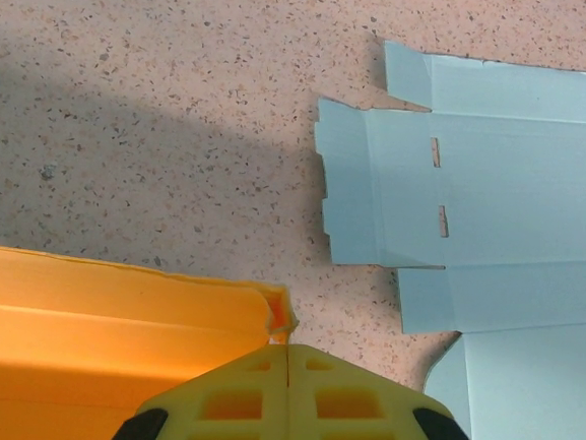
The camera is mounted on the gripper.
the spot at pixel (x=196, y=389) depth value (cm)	7
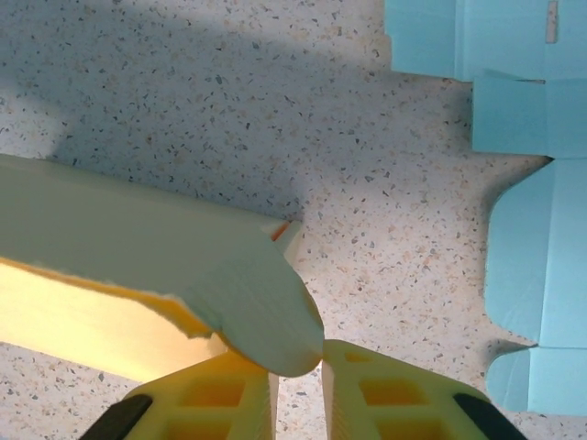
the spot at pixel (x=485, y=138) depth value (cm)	17
